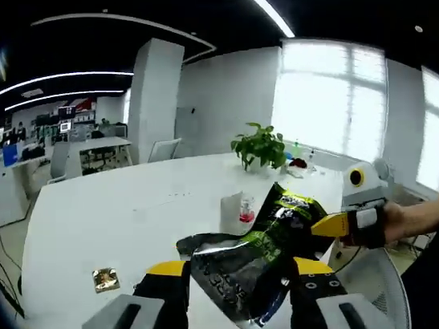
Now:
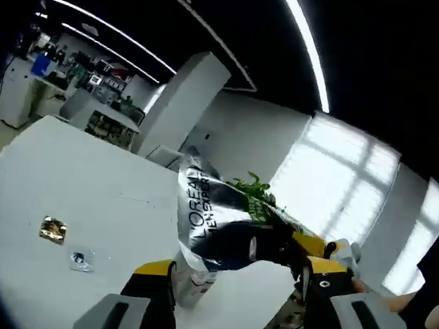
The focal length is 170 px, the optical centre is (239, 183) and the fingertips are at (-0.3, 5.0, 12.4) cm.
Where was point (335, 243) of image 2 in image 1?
[358, 172]
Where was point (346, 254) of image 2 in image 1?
[373, 184]
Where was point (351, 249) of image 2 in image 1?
[376, 172]
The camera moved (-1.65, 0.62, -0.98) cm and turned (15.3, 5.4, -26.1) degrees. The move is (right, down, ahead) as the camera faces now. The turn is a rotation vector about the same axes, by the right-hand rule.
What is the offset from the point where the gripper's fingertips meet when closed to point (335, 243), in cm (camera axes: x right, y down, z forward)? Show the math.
In image 1: (358, 172)
Lens distortion: too large to triangulate
Depth ≈ 24.8 cm
Right of the camera ≈ 16.5 cm
Down from the camera ≈ 10.4 cm
Offset = (right, down, depth) - fingertips = (16.5, 10.4, 24.8) - (-0.3, 5.0, 12.4) = (16.8, 5.4, 12.4) cm
Between the fingers? no
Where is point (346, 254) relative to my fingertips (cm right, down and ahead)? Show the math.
In image 1: (373, 184)
Lens distortion: too large to triangulate
Depth ≈ 21.6 cm
Right of the camera ≈ 17.1 cm
Down from the camera ≈ 11.5 cm
Offset = (right, down, depth) - fingertips = (17.1, 11.5, 21.6) - (-0.3, 5.0, 12.4) = (17.4, 6.5, 9.2) cm
Between the fingers? no
